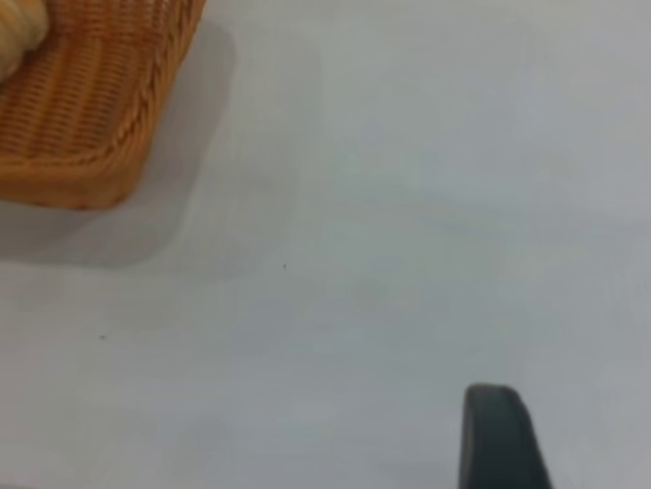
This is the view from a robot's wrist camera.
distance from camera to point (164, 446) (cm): 42.5
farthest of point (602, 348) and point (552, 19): point (552, 19)
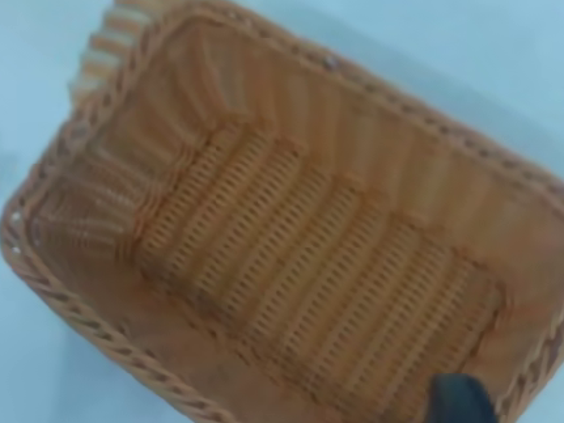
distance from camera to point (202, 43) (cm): 49.0
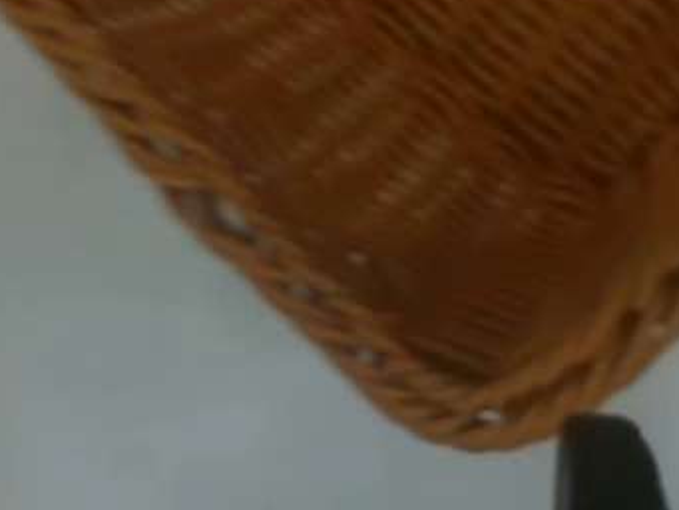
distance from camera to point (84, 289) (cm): 39.9
